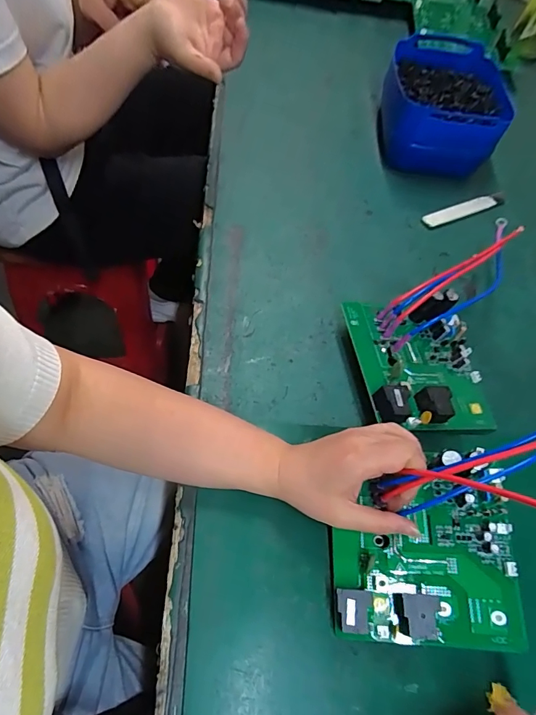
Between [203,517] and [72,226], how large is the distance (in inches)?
22.67

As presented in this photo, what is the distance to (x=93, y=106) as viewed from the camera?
60.4 cm

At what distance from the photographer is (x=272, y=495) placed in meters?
0.362

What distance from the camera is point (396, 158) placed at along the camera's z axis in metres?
0.695

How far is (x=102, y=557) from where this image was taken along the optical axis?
0.468 metres

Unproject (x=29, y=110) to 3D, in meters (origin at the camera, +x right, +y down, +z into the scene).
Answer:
(-0.304, -0.302, 0.567)

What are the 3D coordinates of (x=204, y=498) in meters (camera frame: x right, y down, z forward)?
(-0.059, 0.129, 0.366)

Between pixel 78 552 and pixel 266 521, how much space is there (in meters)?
0.253

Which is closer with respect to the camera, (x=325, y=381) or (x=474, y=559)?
(x=474, y=559)

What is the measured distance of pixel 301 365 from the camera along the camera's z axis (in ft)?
1.585

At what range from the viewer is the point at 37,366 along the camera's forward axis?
0.961 feet

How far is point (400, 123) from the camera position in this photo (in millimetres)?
661

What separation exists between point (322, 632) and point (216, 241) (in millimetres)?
449

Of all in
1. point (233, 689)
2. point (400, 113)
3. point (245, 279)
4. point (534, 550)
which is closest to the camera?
point (233, 689)

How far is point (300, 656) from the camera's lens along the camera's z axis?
0.318 meters

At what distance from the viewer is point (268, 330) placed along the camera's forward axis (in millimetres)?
503

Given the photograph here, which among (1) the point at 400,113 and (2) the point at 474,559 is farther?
(1) the point at 400,113

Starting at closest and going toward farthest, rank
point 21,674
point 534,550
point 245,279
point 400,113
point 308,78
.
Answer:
1. point 21,674
2. point 534,550
3. point 245,279
4. point 400,113
5. point 308,78

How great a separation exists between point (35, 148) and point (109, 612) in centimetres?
62.0

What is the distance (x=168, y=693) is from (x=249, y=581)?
0.106m

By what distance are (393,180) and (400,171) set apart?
15mm

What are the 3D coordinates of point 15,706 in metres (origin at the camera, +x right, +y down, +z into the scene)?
(-0.137, 0.188, 0.188)

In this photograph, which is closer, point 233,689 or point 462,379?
point 233,689
